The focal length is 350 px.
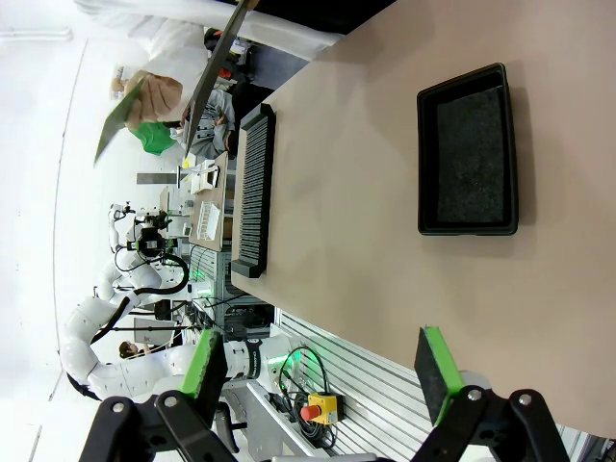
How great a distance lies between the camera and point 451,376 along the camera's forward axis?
10.6 cm

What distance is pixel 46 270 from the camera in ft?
13.088

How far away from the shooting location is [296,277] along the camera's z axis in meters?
0.768

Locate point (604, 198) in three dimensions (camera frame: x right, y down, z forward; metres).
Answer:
(0.271, -0.036, 0.235)

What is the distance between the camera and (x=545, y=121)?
0.289m

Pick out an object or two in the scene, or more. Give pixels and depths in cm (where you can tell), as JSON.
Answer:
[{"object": "tan table", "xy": [346, 212], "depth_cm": 61.1}, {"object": "PCB", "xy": [116, 120]}, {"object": "tray", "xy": [468, 149], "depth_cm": 37.1}]

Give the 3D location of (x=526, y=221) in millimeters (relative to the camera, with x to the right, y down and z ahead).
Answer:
(227, -17, 315)

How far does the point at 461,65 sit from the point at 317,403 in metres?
0.812

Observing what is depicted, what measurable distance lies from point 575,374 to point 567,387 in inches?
0.61

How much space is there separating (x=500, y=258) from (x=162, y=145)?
5182 millimetres

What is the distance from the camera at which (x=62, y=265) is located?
412.4 cm

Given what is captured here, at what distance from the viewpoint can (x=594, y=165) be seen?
24.3 cm

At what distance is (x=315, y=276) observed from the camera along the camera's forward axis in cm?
70.2

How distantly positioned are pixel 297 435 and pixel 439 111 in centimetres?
96.6

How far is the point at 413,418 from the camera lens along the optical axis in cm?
62.0

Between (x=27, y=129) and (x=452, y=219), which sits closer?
(x=452, y=219)

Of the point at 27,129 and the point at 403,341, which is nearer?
the point at 403,341

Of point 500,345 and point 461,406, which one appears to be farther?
point 500,345
